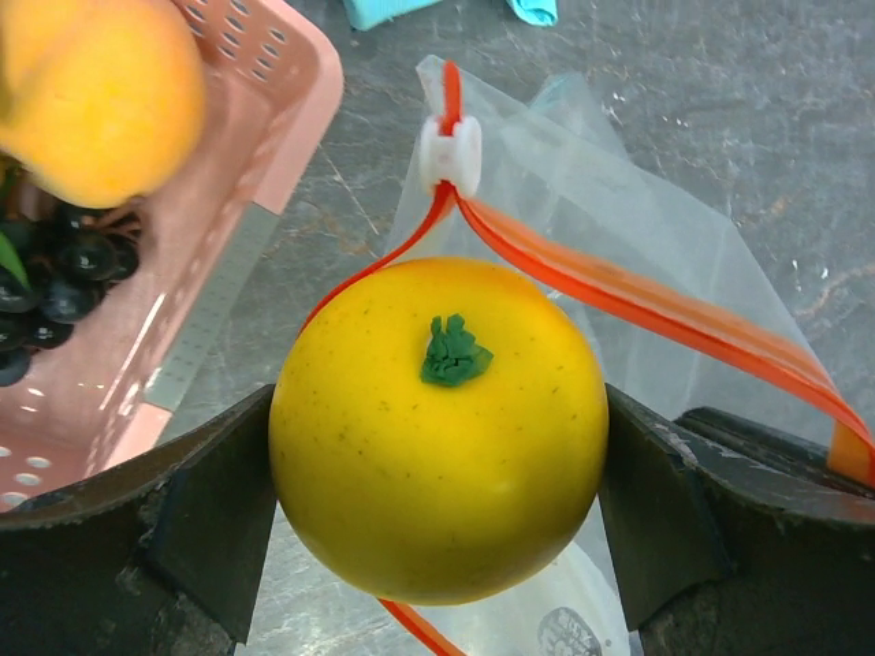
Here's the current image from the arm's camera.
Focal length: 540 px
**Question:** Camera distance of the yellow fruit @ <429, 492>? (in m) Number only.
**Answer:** 0.101

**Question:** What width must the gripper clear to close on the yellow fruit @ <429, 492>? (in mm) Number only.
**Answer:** 73

